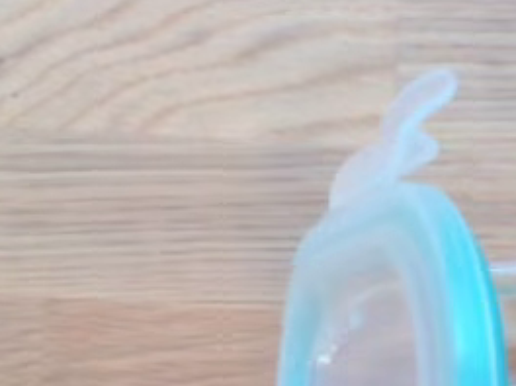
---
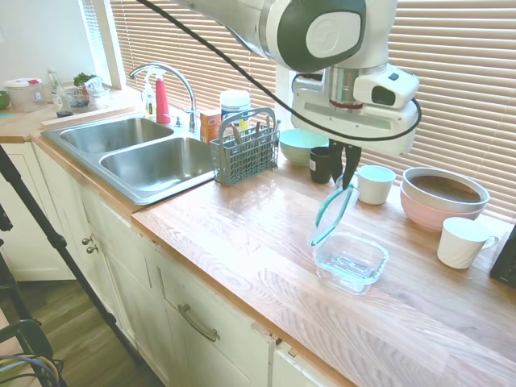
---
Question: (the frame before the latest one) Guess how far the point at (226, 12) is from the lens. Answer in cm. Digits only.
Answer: 36.2

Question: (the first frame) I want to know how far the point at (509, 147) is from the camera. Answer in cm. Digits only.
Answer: 35.4

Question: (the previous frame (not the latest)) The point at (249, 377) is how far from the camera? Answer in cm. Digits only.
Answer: 34.3

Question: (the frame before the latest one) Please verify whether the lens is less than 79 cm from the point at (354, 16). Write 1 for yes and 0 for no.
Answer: 1

